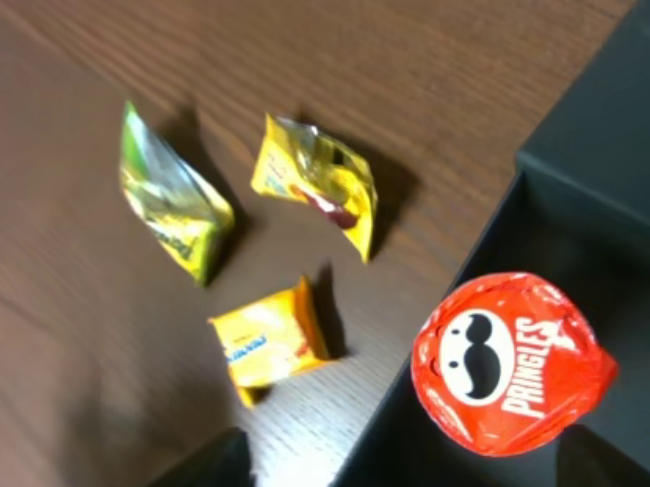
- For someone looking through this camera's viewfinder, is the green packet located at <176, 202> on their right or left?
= left
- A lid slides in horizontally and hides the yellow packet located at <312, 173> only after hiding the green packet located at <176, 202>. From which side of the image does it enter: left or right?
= left
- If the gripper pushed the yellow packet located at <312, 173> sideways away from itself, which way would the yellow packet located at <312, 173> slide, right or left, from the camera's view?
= left
